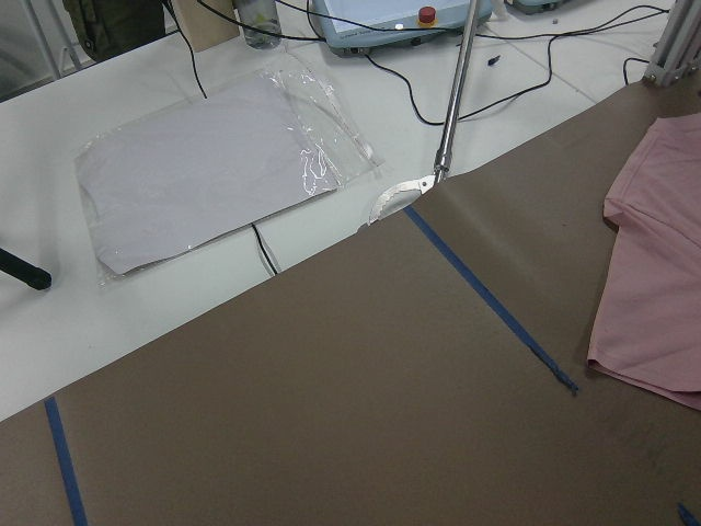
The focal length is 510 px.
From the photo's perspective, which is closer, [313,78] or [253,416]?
[253,416]

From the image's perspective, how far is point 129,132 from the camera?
823mm

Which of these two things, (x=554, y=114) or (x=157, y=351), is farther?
(x=554, y=114)

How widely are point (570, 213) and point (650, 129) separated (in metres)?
0.165

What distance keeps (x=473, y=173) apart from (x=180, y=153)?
1.492ft

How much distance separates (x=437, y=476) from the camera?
1.342 ft

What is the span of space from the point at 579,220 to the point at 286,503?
0.398 metres

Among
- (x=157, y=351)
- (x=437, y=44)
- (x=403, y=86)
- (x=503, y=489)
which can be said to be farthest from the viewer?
(x=437, y=44)

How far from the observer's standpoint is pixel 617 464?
0.403m

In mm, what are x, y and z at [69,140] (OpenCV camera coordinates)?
(-462, -205, 834)

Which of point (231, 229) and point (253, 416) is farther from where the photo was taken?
point (231, 229)

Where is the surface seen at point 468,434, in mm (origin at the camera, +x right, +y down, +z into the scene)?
(98, 140, 425)

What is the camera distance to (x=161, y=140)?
803 mm

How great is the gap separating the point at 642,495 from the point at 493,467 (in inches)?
4.42

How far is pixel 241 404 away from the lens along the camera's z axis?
1.494 ft

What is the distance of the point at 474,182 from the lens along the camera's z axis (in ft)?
1.888

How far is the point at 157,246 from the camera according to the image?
0.692 metres

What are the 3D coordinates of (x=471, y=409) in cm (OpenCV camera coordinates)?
(10.3, 12.3, 43.6)

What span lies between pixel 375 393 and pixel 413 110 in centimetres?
51.6

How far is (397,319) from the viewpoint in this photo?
1.606 feet

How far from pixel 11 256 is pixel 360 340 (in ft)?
1.515

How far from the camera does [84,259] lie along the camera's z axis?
2.278 ft

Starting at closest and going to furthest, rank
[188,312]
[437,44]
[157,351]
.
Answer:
[157,351] < [188,312] < [437,44]
